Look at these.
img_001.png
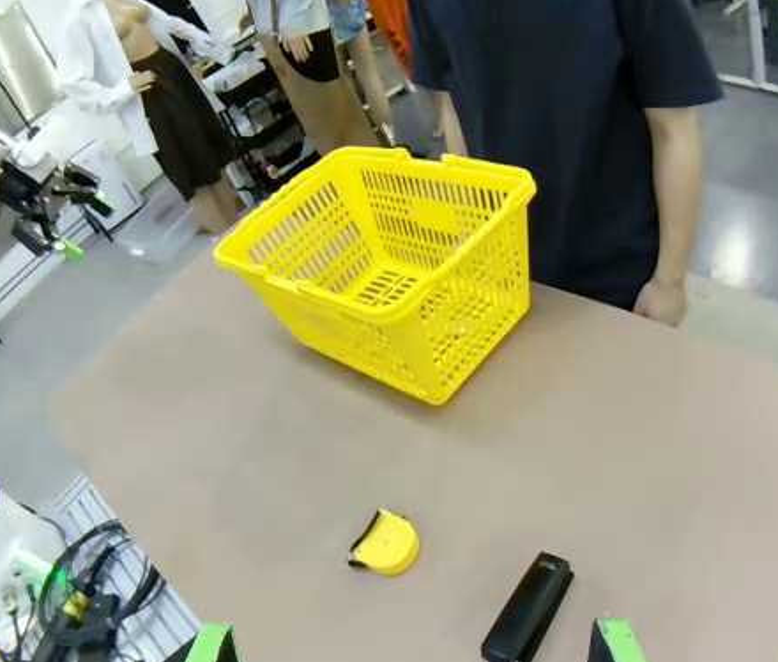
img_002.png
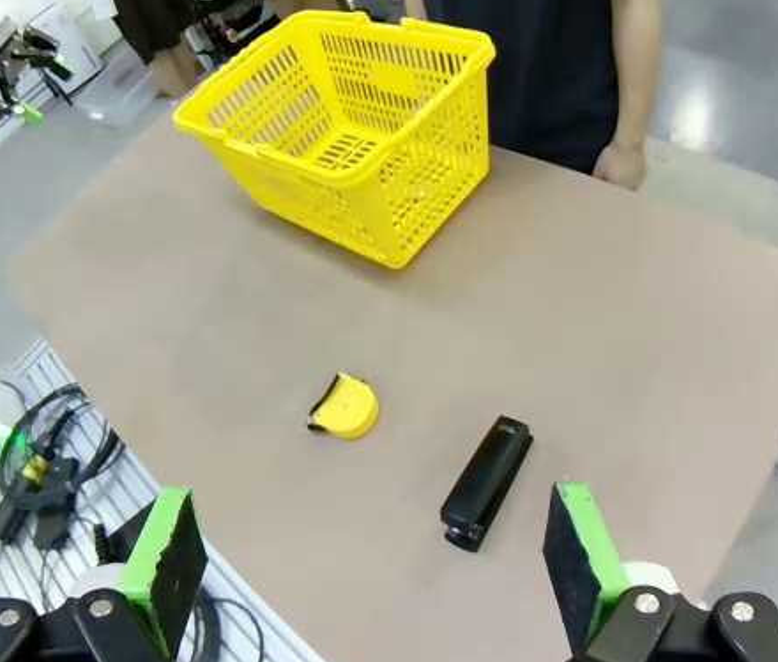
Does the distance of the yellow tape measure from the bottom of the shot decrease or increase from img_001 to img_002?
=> increase
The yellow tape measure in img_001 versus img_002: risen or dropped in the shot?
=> dropped
